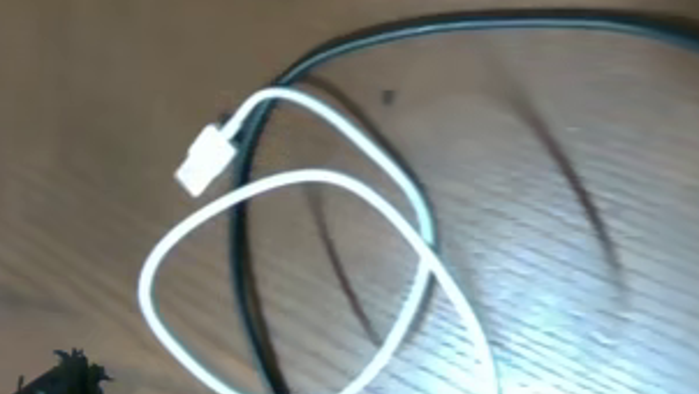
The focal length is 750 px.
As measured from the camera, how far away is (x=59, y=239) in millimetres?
319

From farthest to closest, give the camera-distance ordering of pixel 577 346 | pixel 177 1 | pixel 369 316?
1. pixel 177 1
2. pixel 369 316
3. pixel 577 346

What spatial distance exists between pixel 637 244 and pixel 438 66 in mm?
80

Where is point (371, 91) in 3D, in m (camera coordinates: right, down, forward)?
(0.008, -0.034, 0.242)

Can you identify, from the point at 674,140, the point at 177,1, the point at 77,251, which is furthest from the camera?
the point at 77,251

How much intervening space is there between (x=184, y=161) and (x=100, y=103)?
0.153ft

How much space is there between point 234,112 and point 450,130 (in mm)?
81

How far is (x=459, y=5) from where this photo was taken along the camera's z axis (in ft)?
0.735

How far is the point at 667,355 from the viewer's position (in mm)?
205

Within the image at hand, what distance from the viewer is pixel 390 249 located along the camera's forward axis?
245 mm

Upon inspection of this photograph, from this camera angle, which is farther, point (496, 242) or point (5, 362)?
point (5, 362)

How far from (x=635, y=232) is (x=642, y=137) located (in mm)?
27

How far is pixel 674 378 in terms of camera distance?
20.5cm

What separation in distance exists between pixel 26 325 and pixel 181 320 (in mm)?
84

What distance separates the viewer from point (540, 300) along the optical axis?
222 millimetres

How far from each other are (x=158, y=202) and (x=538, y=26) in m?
0.157

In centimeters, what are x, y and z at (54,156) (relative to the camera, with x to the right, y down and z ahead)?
(-11.7, -1.7, 31.5)

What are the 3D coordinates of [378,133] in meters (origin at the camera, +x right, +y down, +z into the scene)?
(0.010, -0.021, 0.242)

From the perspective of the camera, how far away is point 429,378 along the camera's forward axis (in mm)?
243

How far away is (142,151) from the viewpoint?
0.959ft

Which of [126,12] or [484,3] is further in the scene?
[126,12]

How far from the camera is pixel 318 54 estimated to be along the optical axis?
249mm

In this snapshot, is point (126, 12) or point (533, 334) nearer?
point (533, 334)
